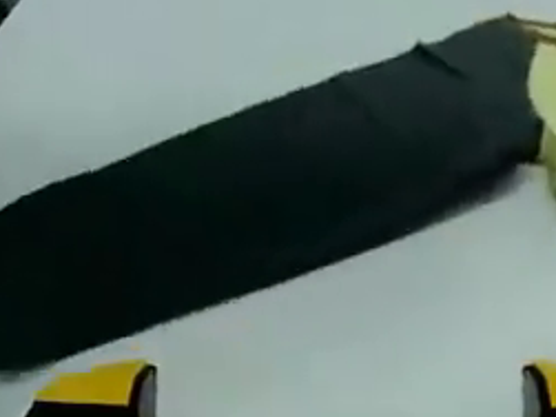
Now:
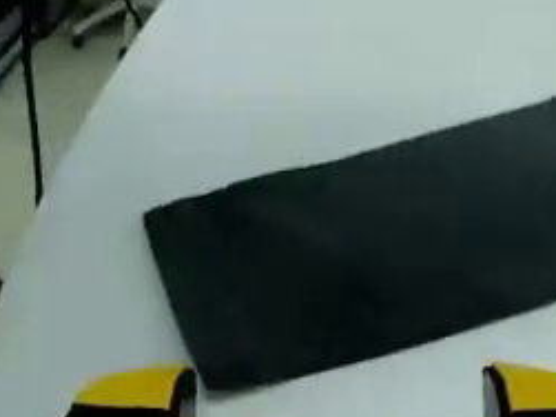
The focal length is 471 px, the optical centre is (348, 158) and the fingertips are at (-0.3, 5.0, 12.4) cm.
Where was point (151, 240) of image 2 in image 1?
out of view
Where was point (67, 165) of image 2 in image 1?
out of view
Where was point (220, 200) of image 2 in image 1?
[17, 210]
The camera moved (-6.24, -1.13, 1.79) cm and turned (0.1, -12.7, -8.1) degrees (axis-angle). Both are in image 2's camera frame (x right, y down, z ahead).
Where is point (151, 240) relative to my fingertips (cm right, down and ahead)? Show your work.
Same point in image 1: out of view, so can't triangulate
Depth ≈ 18.3 cm
Right of the camera ≈ -8.2 cm
Down from the camera ≈ 3.4 cm
Offset = (right, down, depth) - fingertips = (-8.2, 3.4, 18.3) - (-0.3, 5.0, 12.4) = (-7.9, -1.6, 5.9) cm
Between the fingers? no
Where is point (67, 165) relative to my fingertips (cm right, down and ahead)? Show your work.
Same point in image 1: out of view, so can't triangulate
Depth ≈ 21.7 cm
Right of the camera ≈ -14.8 cm
Down from the camera ≈ 0.4 cm
Offset = (right, down, depth) - fingertips = (-14.8, 0.4, 21.7) - (-0.3, 5.0, 12.4) = (-14.5, -4.6, 9.3) cm
Between the fingers? no
